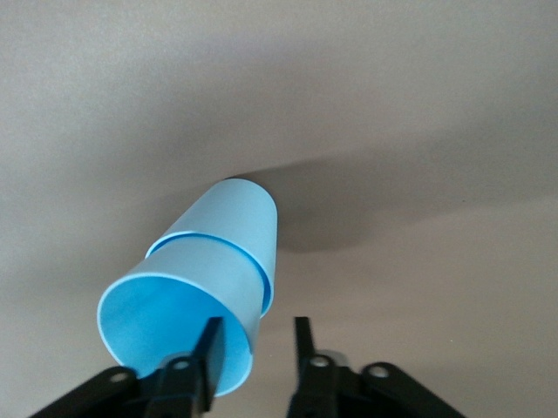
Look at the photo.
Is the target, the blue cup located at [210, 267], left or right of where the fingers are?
left
